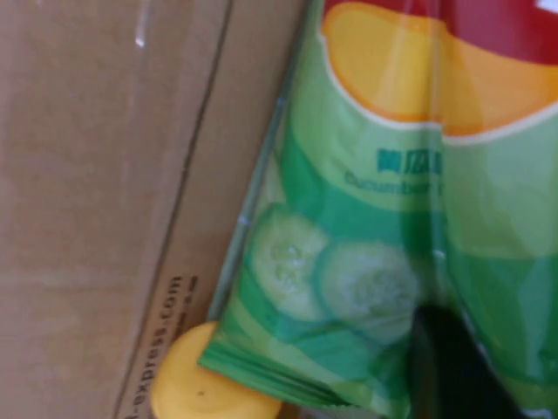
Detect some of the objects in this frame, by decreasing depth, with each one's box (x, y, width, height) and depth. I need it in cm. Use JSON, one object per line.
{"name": "yellow round lid", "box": [151, 322, 130, 97], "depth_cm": 18.6}
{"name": "brown cardboard box", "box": [0, 0, 305, 419], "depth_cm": 16.4}

